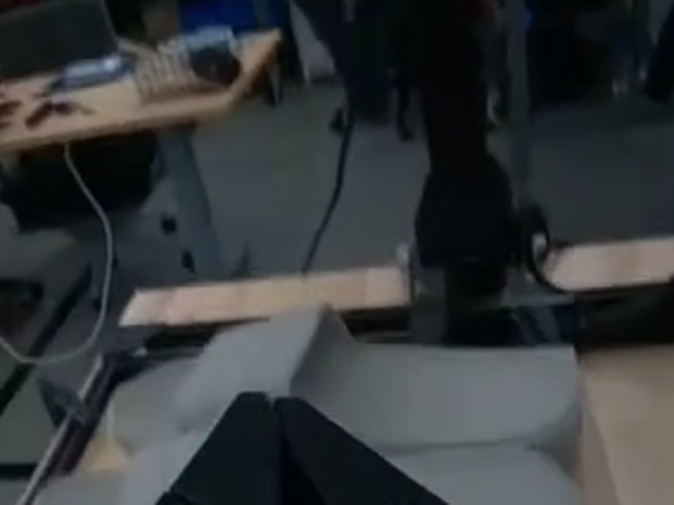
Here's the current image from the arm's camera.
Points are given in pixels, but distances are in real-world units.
**Question:** Can you estimate how far the spot at pixel (369, 231) is from the spot at pixel (380, 39)?
**Answer:** approx. 287 cm

**Question:** Distance of the spot at pixel (399, 200) relative to the spot at pixel (103, 100)?
**Answer:** approx. 139 cm

**Question:** Let me know the depth of the spot at pixel (380, 39).
**Answer:** approx. 25 cm

**Question:** Camera distance of the spot at pixel (399, 200)?
**Answer:** approx. 333 cm

